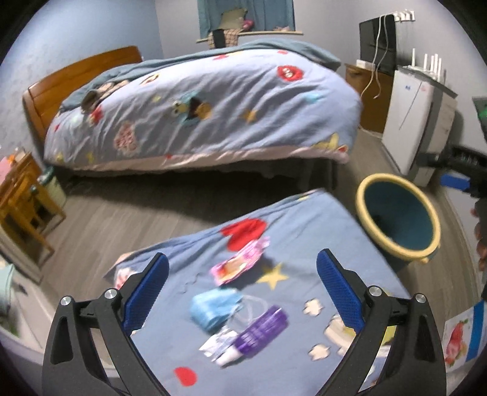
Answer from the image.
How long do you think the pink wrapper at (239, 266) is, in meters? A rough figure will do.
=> 0.11 meters
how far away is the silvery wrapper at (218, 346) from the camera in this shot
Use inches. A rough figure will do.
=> 9 inches
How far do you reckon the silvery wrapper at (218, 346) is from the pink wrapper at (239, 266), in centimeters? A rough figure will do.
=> 14 centimeters
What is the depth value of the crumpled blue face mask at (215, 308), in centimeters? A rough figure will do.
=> 25 centimeters
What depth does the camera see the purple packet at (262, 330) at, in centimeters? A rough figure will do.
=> 22 centimeters
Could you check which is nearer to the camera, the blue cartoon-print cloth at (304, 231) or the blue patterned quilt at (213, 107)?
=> the blue cartoon-print cloth
